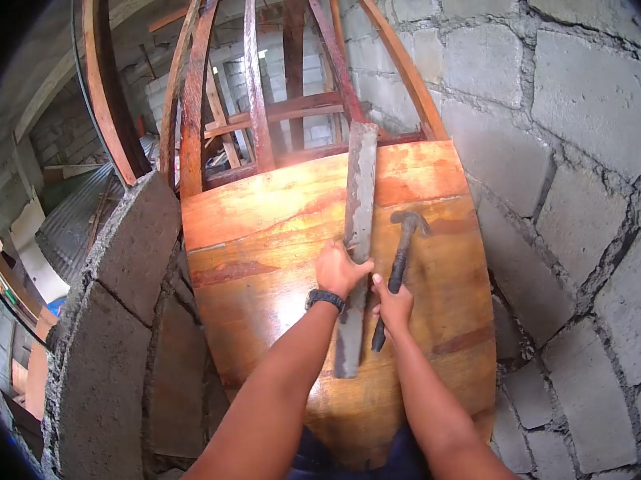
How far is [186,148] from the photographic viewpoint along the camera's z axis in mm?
690

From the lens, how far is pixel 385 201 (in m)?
0.611

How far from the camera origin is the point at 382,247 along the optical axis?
0.595m

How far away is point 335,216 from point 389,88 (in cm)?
75.0

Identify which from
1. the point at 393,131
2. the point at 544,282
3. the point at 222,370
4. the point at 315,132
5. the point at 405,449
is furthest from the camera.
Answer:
the point at 315,132

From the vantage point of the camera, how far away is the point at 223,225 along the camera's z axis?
0.646 meters

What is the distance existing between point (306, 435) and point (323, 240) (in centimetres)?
60.6

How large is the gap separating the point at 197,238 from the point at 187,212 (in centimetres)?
9.0

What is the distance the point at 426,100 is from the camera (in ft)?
2.056

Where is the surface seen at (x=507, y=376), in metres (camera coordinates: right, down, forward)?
(0.554, 0.411, 0.493)

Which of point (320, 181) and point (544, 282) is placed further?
point (320, 181)

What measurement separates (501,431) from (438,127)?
40.83 inches

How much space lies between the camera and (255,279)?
0.632 meters

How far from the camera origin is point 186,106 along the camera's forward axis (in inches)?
27.82

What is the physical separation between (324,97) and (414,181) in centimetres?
111.8

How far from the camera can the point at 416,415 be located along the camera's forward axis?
0.319 m

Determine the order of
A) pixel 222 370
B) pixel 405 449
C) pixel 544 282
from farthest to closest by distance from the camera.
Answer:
pixel 222 370 > pixel 405 449 > pixel 544 282

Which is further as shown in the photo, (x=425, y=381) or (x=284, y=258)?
(x=284, y=258)

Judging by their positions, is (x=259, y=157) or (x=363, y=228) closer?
(x=363, y=228)

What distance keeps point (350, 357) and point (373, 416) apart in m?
0.251

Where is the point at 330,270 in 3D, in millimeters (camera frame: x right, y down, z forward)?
(21, 62, 508)

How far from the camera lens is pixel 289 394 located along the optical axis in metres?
0.271

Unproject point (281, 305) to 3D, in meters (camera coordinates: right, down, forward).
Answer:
(-0.103, 0.168, 0.619)
